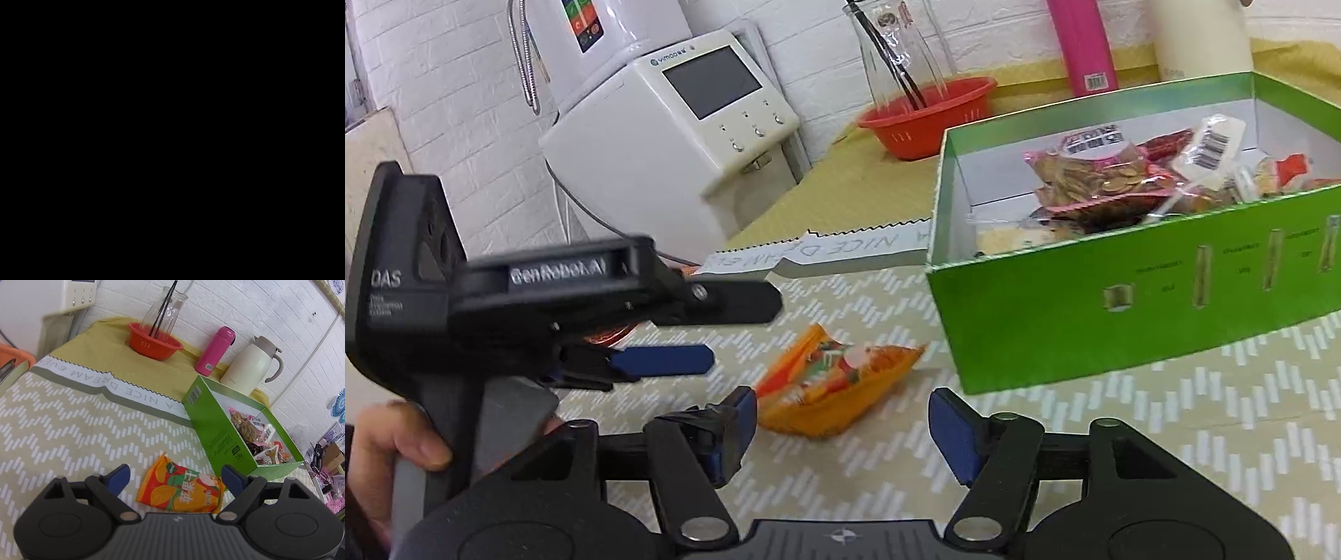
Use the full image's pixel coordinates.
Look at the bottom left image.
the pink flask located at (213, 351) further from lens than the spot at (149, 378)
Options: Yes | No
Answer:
Yes
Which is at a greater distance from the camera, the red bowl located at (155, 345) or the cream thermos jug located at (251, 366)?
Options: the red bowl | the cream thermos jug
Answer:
the cream thermos jug
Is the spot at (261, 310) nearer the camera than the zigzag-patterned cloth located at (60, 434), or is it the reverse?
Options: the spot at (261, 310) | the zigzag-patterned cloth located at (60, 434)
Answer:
the zigzag-patterned cloth located at (60, 434)
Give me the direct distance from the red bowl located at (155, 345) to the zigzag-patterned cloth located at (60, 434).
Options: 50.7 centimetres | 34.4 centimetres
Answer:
34.4 centimetres
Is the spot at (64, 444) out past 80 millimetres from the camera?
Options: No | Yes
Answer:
Yes
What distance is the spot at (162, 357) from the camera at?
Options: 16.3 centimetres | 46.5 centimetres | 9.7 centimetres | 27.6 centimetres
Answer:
46.5 centimetres
